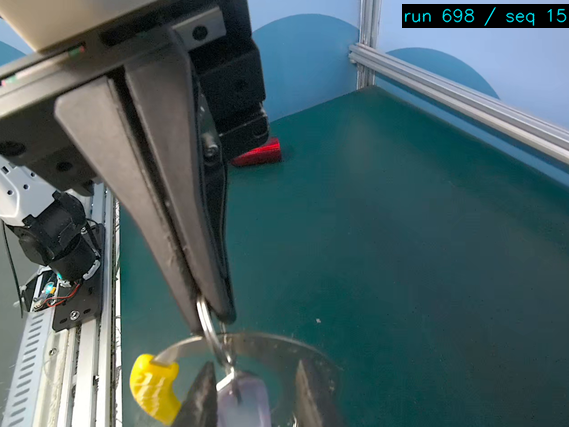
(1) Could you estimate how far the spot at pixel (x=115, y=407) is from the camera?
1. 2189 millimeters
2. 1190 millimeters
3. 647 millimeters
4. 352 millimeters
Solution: 4. 352 millimeters
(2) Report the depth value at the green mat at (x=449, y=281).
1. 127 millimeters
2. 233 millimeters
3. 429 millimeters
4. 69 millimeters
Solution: 3. 429 millimeters
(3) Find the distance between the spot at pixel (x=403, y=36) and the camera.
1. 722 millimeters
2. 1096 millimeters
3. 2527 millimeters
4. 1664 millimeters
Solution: 1. 722 millimeters
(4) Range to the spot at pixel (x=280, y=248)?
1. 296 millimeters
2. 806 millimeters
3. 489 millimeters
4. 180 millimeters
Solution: 3. 489 millimeters
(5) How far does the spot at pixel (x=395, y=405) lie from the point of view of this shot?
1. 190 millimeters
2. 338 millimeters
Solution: 2. 338 millimeters
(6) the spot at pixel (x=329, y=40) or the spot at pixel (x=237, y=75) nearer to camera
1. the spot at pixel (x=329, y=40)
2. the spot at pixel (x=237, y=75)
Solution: 2. the spot at pixel (x=237, y=75)
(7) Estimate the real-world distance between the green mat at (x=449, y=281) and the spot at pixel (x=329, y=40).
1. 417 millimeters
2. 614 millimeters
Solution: 2. 614 millimeters
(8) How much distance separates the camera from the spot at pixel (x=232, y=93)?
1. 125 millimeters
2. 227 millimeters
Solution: 1. 125 millimeters
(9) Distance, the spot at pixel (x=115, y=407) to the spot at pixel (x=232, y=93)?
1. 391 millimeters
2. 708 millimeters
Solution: 1. 391 millimeters
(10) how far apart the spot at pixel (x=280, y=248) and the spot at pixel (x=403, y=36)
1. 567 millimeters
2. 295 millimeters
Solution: 1. 567 millimeters
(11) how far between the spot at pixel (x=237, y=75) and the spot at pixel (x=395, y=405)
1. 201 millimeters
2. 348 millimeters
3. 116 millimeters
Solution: 2. 348 millimeters
